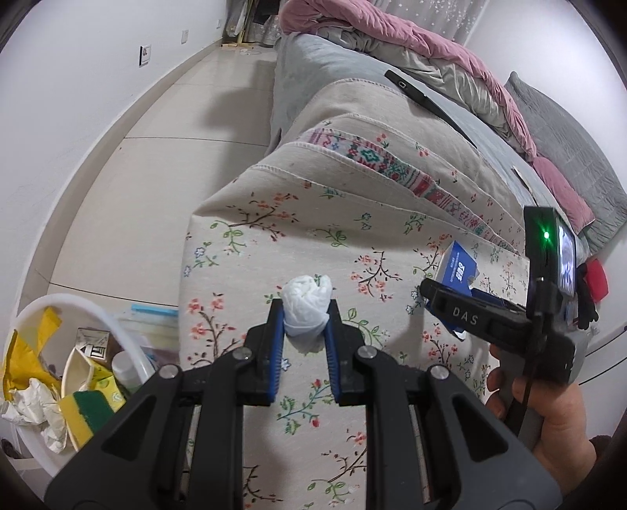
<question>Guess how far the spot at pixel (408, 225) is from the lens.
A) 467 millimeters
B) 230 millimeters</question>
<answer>B</answer>
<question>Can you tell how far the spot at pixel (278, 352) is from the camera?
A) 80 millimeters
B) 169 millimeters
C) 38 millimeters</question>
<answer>A</answer>
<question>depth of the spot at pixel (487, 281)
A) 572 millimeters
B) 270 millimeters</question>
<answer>B</answer>
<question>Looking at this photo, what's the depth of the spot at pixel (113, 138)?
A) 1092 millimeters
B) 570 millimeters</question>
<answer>B</answer>
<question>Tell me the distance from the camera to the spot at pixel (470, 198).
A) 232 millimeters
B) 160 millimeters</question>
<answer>A</answer>
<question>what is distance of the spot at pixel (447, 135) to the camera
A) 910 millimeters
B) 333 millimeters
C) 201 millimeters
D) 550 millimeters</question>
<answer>C</answer>
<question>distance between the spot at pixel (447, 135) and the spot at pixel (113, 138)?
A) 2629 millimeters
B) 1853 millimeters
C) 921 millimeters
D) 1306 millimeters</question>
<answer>C</answer>
